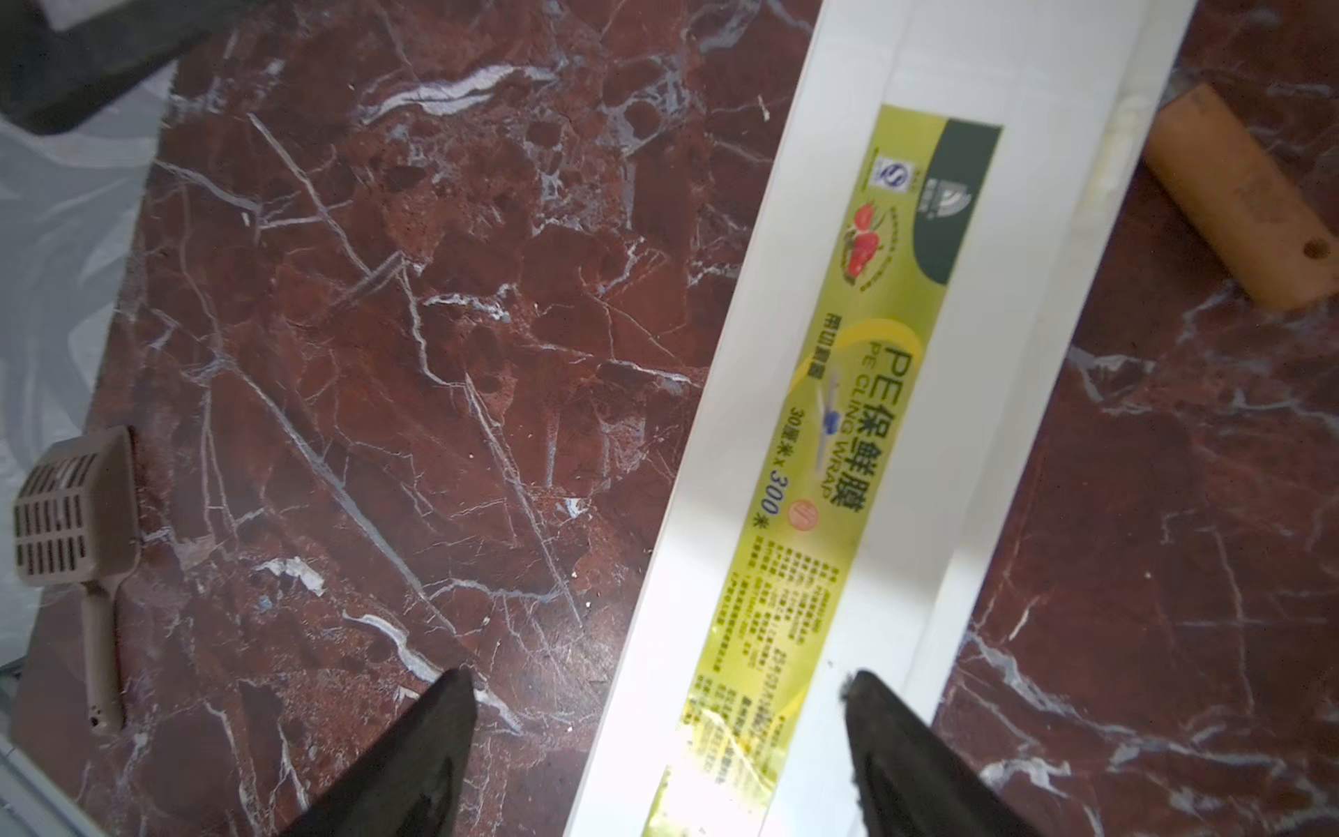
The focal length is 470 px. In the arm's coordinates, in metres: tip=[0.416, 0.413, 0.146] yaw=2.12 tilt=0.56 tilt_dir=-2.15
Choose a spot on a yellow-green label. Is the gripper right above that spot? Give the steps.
Yellow-green label: pixel (927, 158)
Going straight down, the gripper lands at: (708, 590)
Offset right in the picture ≈ 0.067 m
Offset up in the picture ≈ 0.127 m
Picture right, in the arm's axes = (cos(yaw), sin(yaw)) = (cos(2.12), sin(2.12)) = (-0.522, 0.853)
Picture up, in the arm's axes = (-sin(yaw), cos(yaw)) = (-0.853, -0.522)
Move = offset right × picture right + offset up × picture up = 0.067 × (-0.522, 0.853) + 0.127 × (-0.853, -0.522) = (-0.143, -0.009) m
Target = tip + move = (0.416, 0.413) + (-0.143, -0.009) = (0.273, 0.404) m
Length of the move = √((-0.143)² + (-0.009)²) = 0.143 m
Lined up (within 0.02 m)? 0.143 ≥ 0.02, so no
